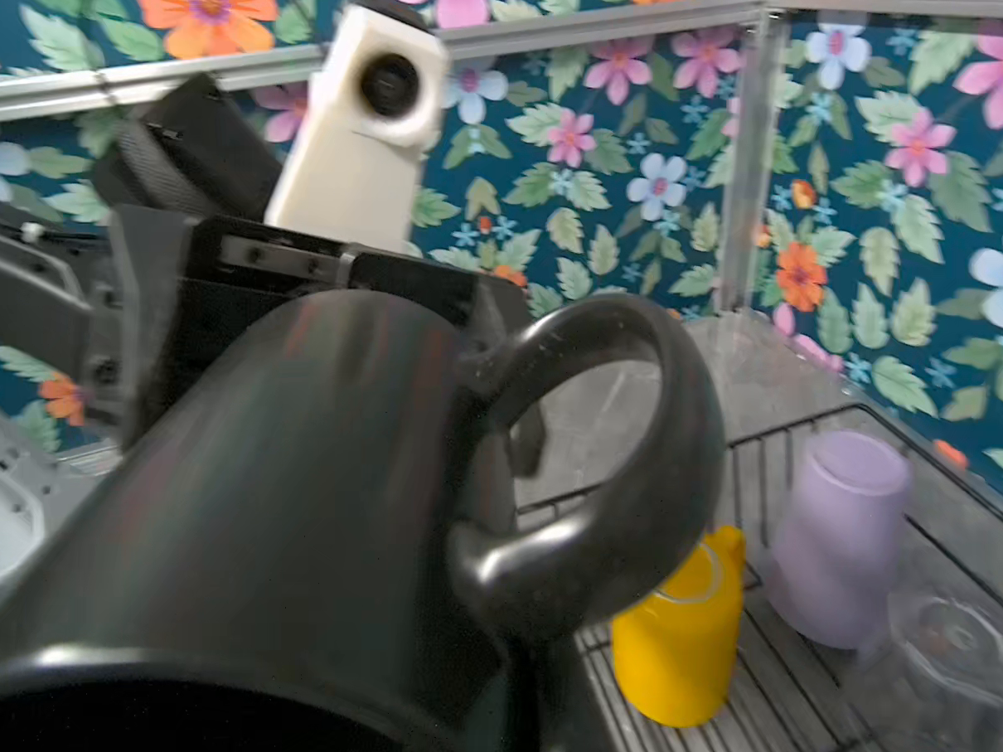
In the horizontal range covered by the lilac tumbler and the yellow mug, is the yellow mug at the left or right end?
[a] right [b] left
b
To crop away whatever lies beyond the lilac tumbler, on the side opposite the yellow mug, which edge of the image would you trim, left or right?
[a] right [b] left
a
